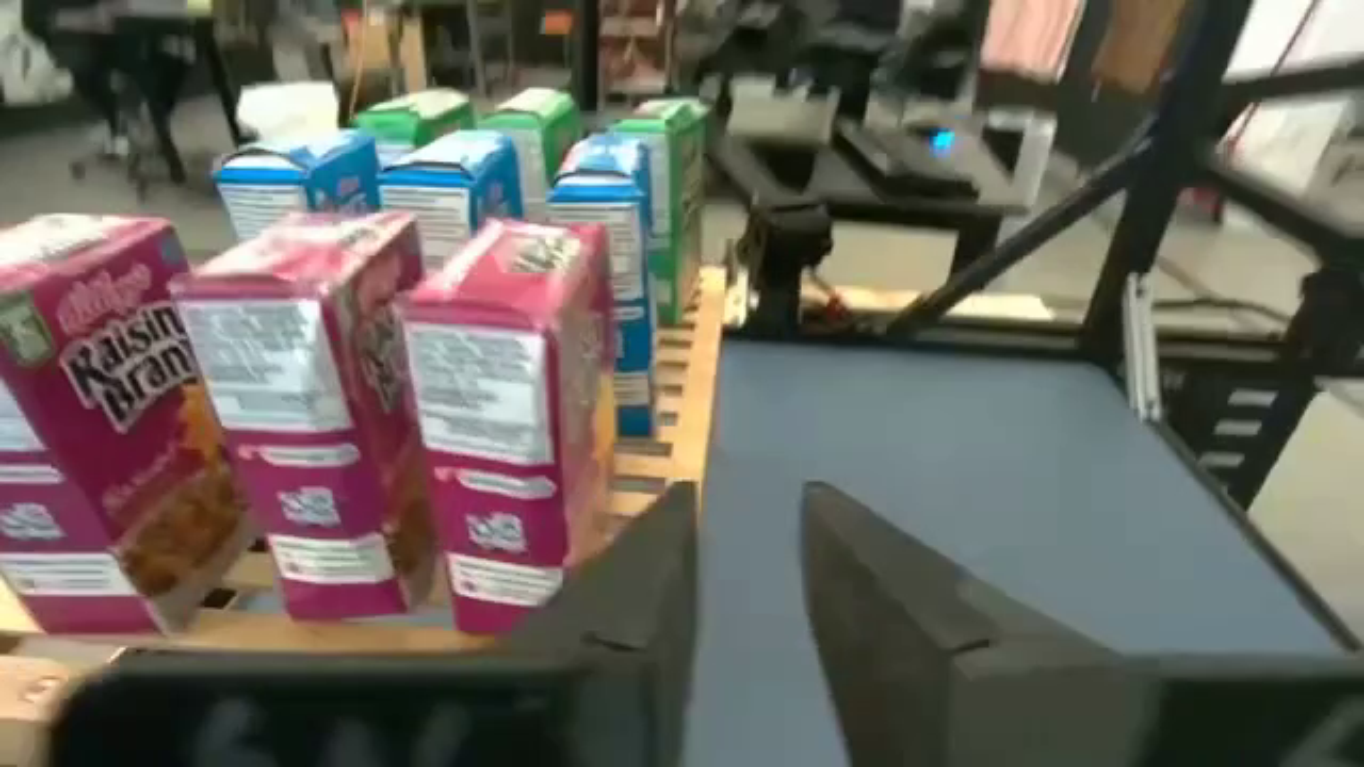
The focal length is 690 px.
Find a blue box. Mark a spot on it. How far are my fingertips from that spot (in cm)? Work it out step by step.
Where the fingertips would meet: at (752, 510), depth ≈ 11.0 cm
Blue box: at (286, 177), depth ≈ 27.8 cm
Ahead = object depth - fingertip depth = 27.8 - 11.0 = 16.8 cm
Right of the fingertips ≈ -17.3 cm
Down from the fingertips ≈ -10.5 cm
Distance = sqrt(ahead^2 + right^2 + down^2) = sqrt(16.8^2 + (-17.3)^2 + (-10.5)^2) = 26.3 cm
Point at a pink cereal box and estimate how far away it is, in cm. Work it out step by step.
Location: (124, 531)
Opposite edges: (126, 218), (126, 631)
Span in the image = 631 - 218 = 413 px
True span ≈ 13.1 cm
Distance = focal length * true span / span in the image = 690 * 13.1 / 413 = 21.9 cm
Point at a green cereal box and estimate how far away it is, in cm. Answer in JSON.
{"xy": [666, 124], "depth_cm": 37.6}
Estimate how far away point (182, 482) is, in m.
0.227
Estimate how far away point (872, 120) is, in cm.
141.4
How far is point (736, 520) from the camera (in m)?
0.529
